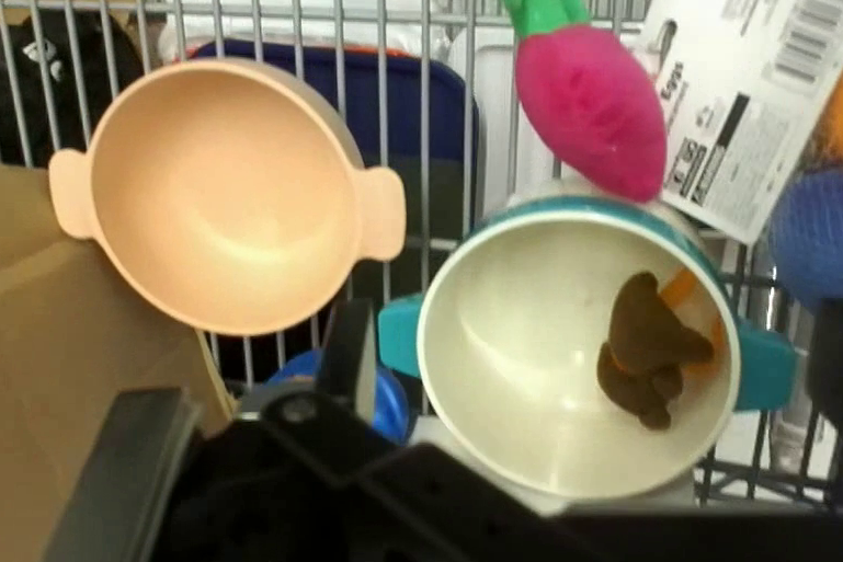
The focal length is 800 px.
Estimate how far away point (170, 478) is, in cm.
9.9
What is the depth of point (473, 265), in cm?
35.2
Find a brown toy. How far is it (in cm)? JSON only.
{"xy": [654, 345], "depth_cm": 32.9}
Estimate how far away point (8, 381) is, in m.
0.324
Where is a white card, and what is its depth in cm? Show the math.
Pixel: (762, 6)
Edges: (644, 24), (820, 112)
Span in the image = √((820 - 644)² + (112 - 24)²) = 197 px
Real span ≈ 7.4 cm
Depth = focal length × real span / span in the image = 800 × 7.4 / 197 = 30.1 cm
